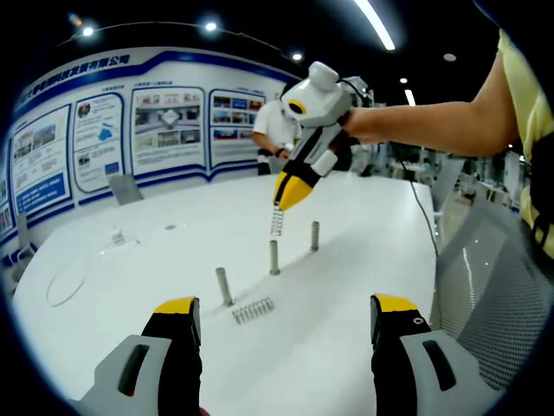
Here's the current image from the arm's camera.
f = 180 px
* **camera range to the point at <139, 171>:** 1.570 m
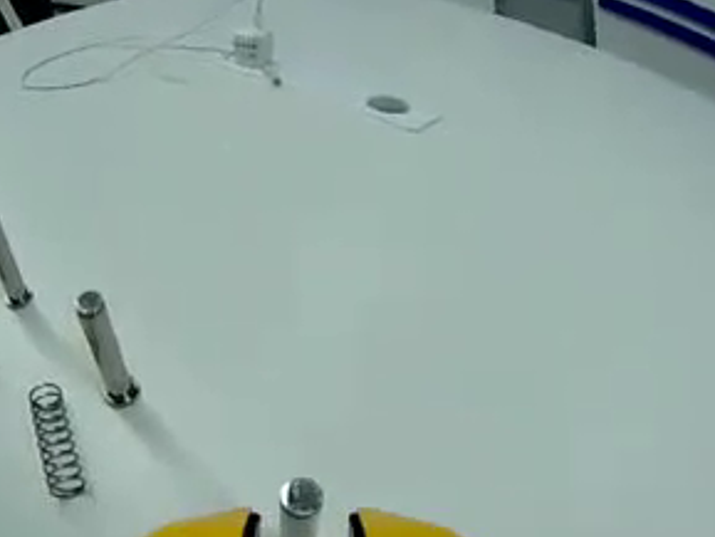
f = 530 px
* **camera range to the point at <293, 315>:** 0.257 m
